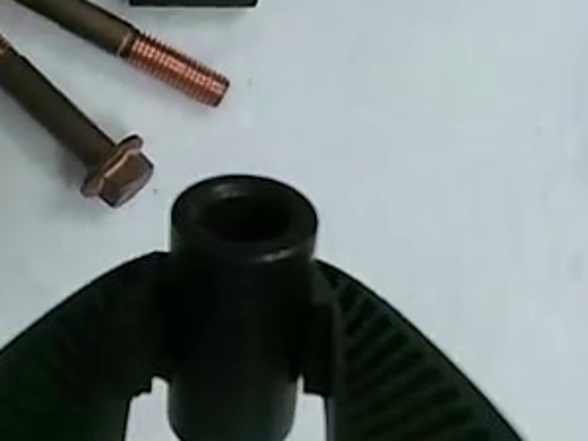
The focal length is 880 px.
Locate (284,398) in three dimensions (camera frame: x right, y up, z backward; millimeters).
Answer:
(-2, -26, -133)

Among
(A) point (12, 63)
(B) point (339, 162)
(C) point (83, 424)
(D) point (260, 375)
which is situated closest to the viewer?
(C) point (83, 424)

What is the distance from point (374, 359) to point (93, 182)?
0.121 meters

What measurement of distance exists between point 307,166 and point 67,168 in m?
0.063

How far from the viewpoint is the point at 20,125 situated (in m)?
0.224

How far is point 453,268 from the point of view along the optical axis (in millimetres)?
242

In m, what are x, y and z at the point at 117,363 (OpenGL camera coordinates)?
(-0.022, -0.018, -0.110)

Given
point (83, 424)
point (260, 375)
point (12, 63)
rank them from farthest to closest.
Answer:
1. point (12, 63)
2. point (260, 375)
3. point (83, 424)

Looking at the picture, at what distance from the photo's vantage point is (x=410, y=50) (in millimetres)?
248

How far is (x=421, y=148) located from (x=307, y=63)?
3.9 cm

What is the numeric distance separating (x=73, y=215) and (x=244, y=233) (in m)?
0.103

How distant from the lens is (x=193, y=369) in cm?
12.9

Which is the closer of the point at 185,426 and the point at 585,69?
the point at 185,426

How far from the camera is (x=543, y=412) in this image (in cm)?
24.1

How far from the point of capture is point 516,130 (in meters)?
0.251

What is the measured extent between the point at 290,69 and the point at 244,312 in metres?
0.130

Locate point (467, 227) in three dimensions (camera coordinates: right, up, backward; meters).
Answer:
(0.047, -0.002, -0.244)

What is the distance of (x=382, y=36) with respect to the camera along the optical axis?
9.72 inches

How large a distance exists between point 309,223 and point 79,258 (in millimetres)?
113

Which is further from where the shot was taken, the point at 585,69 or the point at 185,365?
the point at 585,69

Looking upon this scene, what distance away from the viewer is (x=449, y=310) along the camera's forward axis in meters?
0.240

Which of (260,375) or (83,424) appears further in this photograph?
(260,375)

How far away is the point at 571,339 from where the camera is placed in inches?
9.68
